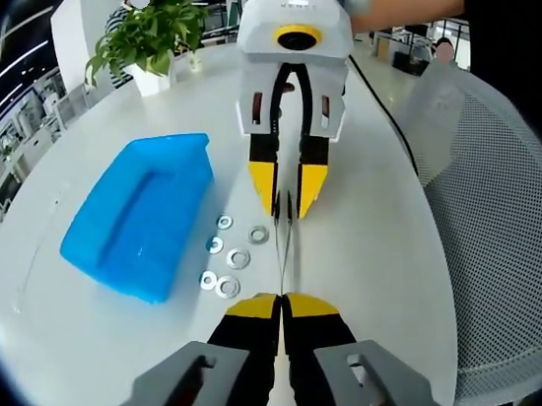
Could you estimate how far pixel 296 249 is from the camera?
0.171 metres

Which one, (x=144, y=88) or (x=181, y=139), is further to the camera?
(x=144, y=88)

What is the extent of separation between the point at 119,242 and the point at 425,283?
11.90 inches

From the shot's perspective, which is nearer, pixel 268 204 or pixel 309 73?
pixel 309 73

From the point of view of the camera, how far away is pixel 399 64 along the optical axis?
3399mm

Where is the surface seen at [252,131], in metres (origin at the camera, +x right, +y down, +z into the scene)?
(-0.014, -0.055, 0.155)

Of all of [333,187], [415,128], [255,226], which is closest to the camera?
[255,226]

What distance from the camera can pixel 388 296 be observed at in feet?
0.442

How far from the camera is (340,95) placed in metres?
0.140

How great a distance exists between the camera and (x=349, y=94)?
38.4 cm

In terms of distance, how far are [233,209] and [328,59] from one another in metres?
0.158

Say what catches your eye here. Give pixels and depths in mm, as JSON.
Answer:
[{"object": "tweezers", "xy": [284, 253], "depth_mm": 169}]

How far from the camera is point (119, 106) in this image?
51.8cm

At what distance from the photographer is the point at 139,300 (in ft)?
0.470

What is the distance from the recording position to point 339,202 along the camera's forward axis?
0.199 metres

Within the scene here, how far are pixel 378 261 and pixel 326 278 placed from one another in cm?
4.9

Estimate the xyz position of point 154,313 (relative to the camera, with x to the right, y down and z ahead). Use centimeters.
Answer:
(-9.9, 9.3, 13.7)

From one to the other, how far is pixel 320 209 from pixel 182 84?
1.977ft
